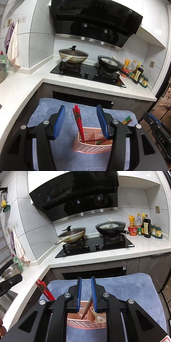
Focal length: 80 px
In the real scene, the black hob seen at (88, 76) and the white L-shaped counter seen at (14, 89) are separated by 25 in, point to point.
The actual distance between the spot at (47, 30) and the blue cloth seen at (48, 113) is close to 32 in.
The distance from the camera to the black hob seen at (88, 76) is 30 in.
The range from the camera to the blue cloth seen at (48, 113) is 16 in.
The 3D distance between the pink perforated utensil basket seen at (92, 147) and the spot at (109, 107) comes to 25 in.
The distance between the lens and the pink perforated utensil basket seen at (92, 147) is 8 in.
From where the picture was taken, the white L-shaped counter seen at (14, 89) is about 15 in away.
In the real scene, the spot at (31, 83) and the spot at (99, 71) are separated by 28 in, point to point.
